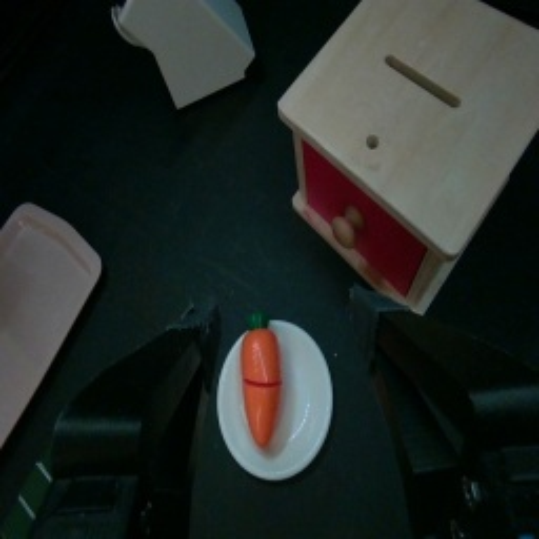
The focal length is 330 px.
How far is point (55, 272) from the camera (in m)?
0.391
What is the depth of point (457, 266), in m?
0.301
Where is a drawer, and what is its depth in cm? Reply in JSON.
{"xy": [384, 245], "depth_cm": 27.0}
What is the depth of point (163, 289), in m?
0.358
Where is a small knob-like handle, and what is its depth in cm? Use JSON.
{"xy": [346, 228], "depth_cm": 26.5}
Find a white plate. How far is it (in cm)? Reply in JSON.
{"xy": [306, 409], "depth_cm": 28.4}
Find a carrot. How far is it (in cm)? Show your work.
Pixel: (262, 356)
Endpoints: (242, 382), (280, 379)
Apparent span = sqrt((280 - 242)**2 + (382 - 379)**2) = 38 px
True span ~ 3.2 cm
Depth = focal length * true span / apparent span = 330 * 3.2 / 38 = 27.8 cm
